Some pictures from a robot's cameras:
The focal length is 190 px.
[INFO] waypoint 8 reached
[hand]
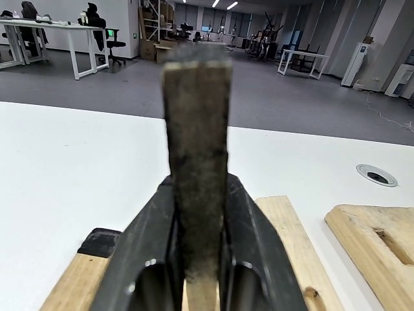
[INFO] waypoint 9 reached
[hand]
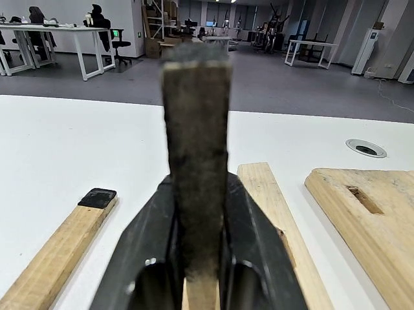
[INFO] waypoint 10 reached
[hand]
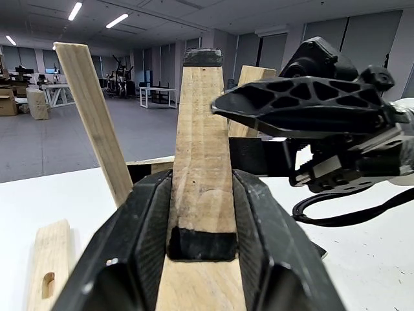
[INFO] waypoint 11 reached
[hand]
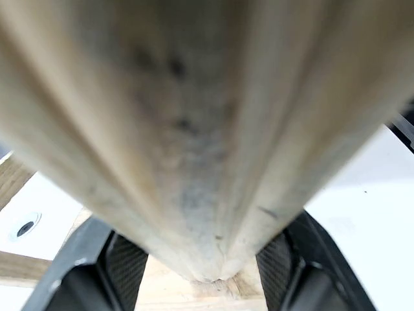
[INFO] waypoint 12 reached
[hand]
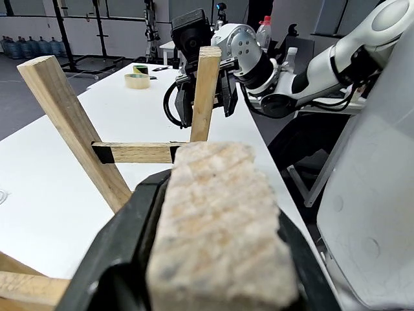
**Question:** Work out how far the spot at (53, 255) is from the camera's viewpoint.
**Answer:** 27.5 cm

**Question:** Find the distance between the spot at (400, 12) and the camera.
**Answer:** 24.1 cm

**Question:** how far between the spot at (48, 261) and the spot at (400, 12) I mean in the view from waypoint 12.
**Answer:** 57.2 cm

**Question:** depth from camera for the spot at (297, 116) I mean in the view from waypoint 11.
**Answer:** 3.6 cm

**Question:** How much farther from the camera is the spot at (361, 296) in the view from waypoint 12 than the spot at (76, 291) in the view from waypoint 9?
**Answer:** 12.7 cm

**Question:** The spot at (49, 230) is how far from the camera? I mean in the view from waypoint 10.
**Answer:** 25.9 cm

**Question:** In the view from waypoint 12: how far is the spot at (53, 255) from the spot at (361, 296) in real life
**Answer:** 41.3 cm

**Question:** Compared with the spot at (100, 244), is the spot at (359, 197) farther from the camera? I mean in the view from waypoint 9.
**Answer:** Yes

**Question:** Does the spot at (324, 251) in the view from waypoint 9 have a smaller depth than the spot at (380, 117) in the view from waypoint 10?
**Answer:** No

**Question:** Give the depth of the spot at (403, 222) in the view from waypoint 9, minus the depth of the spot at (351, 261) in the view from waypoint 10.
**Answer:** -14.4 cm

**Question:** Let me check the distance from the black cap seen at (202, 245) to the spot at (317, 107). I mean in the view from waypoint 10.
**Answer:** 8.2 cm

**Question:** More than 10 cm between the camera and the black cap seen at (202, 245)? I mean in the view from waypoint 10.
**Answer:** No

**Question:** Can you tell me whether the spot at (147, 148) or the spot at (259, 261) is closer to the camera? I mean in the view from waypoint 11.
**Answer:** The spot at (147, 148)

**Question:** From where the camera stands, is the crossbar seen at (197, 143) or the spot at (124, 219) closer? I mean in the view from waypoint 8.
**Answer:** The crossbar seen at (197, 143)

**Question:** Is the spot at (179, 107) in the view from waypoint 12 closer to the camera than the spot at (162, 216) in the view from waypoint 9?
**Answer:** No

